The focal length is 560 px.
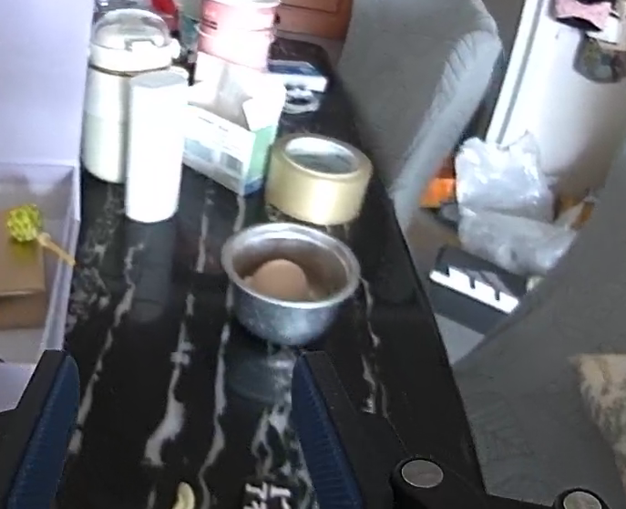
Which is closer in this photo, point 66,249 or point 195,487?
point 195,487

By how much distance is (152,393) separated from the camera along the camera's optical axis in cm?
34.6

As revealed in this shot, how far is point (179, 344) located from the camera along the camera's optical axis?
1.262ft

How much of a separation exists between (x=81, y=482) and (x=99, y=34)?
0.379 meters

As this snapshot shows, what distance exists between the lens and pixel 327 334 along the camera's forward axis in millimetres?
428

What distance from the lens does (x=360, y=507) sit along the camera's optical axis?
8.0 cm

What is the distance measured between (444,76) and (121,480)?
20.02 inches

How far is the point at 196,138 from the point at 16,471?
20.15 inches

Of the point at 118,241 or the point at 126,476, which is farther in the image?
the point at 118,241

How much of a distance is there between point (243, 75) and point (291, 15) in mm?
3527

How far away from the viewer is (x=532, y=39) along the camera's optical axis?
70.23 inches

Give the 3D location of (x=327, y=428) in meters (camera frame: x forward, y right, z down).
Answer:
(0.099, 0.004, 0.031)

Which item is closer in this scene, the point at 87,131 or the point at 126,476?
the point at 126,476

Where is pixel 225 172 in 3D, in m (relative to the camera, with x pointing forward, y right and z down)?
(0.555, -0.087, -0.082)

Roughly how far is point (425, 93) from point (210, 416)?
1.547 ft

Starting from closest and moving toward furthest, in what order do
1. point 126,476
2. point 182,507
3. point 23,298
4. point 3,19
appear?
point 182,507 < point 126,476 < point 23,298 < point 3,19

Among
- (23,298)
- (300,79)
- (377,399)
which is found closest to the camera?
(23,298)

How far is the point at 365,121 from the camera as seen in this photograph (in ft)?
2.718

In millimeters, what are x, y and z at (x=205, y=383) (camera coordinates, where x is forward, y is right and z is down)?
(363, -69, 86)

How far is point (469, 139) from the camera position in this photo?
1968 millimetres

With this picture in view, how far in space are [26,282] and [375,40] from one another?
0.704m

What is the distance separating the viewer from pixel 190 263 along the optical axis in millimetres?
459

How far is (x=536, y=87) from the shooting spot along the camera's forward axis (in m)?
1.904
